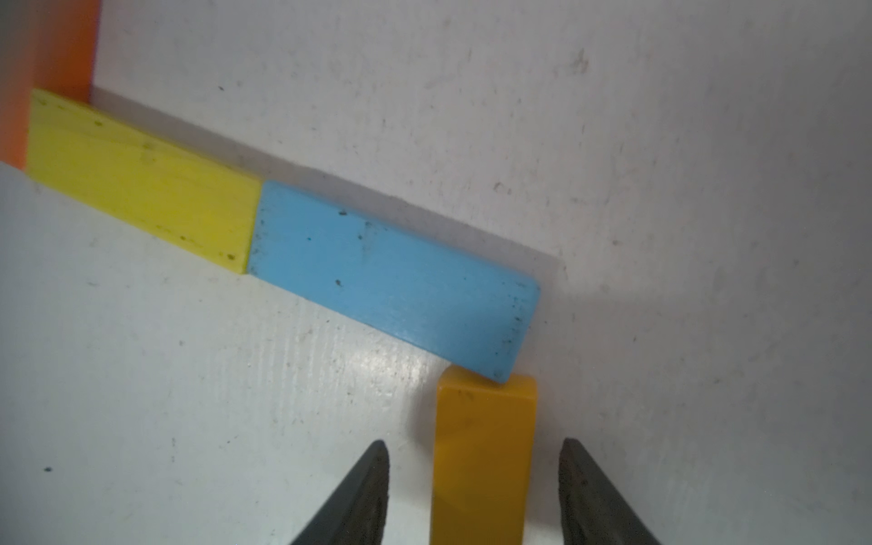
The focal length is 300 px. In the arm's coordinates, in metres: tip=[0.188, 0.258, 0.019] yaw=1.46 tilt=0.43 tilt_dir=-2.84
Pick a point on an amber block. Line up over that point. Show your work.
Amber block: at (483, 448)
Spot straight below the gripper: (468, 458)
Gap right in the image ≈ 0.005 m
Gap up in the image ≈ 0.010 m
Image right, in the arm's axes = (cos(yaw), sin(yaw)) = (cos(1.46), sin(1.46)) = (0.111, 0.994)
Image up, in the arm's axes = (-sin(yaw), cos(yaw)) = (-0.994, 0.111)
Move = gap right * image right + gap up * image up = 0.005 * (0.111, 0.994) + 0.010 * (-0.994, 0.111) = (-0.009, 0.006) m
Target = tip + move = (0.188, 0.258) + (-0.009, 0.006) = (0.179, 0.264) m
Distance to move = sqrt((-0.009)^2 + 0.006^2) = 0.011 m
Lined up to begin with (within 0.02 m)? 0.011 < 0.02, so yes
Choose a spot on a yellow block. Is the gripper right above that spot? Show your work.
Yellow block: at (142, 179)
Spot straight below the gripper: (468, 458)
Gap right in the image ≈ -0.098 m
Gap up in the image ≈ 0.080 m
Image right, in the arm's axes = (cos(yaw), sin(yaw)) = (cos(1.46), sin(1.46)) = (0.111, 0.994)
Image up, in the arm's axes = (-sin(yaw), cos(yaw)) = (-0.994, 0.111)
Move = gap right * image right + gap up * image up = -0.098 * (0.111, 0.994) + 0.080 * (-0.994, 0.111) = (-0.090, -0.089) m
Target = tip + move = (0.188, 0.258) + (-0.090, -0.089) = (0.098, 0.169) m
Distance to move = sqrt((-0.090)^2 + (-0.089)^2) = 0.127 m
Lined up (within 0.02 m)? 0.127 >= 0.02, so no
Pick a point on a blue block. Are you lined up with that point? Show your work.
Blue block: at (391, 283)
Spot straight below the gripper: (468, 458)
Gap right in the image ≈ -0.021 m
Gap up in the image ≈ 0.051 m
Image right, in the arm's axes = (cos(yaw), sin(yaw)) = (cos(1.46), sin(1.46)) = (0.111, 0.994)
Image up, in the arm's axes = (-sin(yaw), cos(yaw)) = (-0.994, 0.111)
Move = gap right * image right + gap up * image up = -0.021 * (0.111, 0.994) + 0.051 * (-0.994, 0.111) = (-0.053, -0.015) m
Target = tip + move = (0.188, 0.258) + (-0.053, -0.015) = (0.135, 0.243) m
Distance to move = sqrt((-0.053)^2 + (-0.015)^2) = 0.055 m
Lined up (within 0.02 m)? 0.055 >= 0.02, so no
